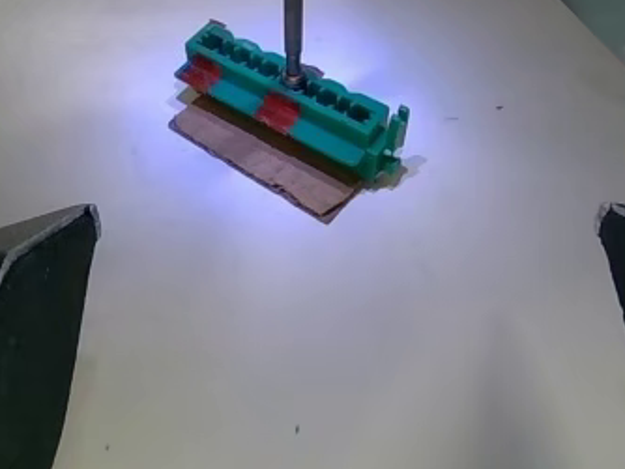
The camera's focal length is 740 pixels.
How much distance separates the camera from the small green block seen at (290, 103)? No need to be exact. 15 cm
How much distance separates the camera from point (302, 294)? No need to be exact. 13 cm
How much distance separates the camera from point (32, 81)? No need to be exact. 16 cm
